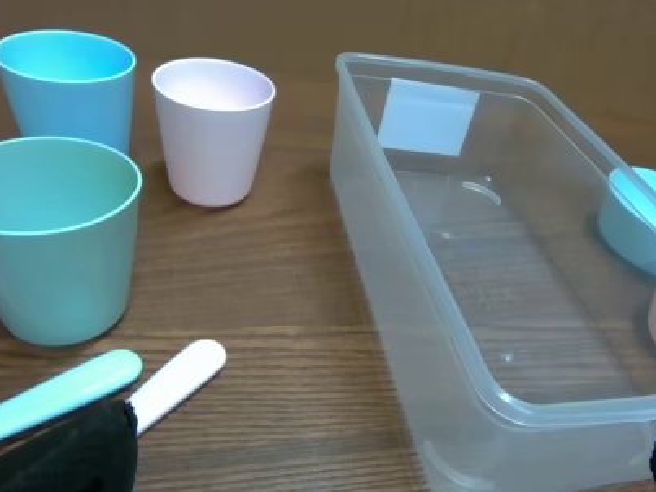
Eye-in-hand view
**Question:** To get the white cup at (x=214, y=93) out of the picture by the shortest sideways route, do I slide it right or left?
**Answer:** left

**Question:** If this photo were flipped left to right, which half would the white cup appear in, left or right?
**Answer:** right

